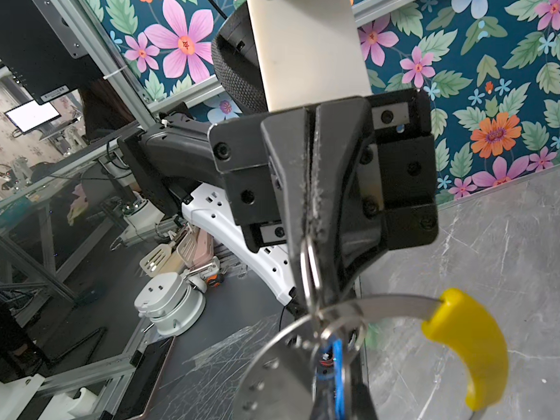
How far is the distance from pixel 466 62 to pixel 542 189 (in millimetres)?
271

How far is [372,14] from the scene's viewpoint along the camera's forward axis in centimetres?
53.5

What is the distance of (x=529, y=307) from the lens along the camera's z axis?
405mm

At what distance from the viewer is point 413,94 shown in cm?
14.0

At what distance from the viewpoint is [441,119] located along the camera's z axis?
63.3 centimetres

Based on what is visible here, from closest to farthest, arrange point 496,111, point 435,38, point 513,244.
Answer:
point 513,244
point 435,38
point 496,111

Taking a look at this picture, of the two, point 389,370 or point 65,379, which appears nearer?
point 389,370

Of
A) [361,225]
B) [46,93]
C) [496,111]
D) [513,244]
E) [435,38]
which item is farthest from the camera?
[46,93]

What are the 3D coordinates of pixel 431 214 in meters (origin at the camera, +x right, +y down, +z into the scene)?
(0.075, 0.002, 0.148)

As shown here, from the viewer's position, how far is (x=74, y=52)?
772 mm

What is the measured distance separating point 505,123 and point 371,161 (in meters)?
0.654

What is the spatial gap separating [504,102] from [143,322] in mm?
951

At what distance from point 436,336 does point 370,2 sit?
57.6 centimetres

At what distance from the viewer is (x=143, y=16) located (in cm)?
62.8

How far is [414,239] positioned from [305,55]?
9.5cm

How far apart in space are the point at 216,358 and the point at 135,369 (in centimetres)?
20.5

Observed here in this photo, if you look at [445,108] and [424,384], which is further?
[445,108]

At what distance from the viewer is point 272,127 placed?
129mm

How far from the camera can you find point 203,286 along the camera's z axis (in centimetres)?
83.1

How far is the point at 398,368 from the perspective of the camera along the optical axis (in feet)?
1.470

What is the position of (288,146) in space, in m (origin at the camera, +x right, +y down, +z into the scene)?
(0.004, -0.022, 0.119)

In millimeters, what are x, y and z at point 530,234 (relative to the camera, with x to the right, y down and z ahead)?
(429, 39, 487)

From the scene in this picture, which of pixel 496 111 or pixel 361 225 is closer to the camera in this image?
pixel 361 225
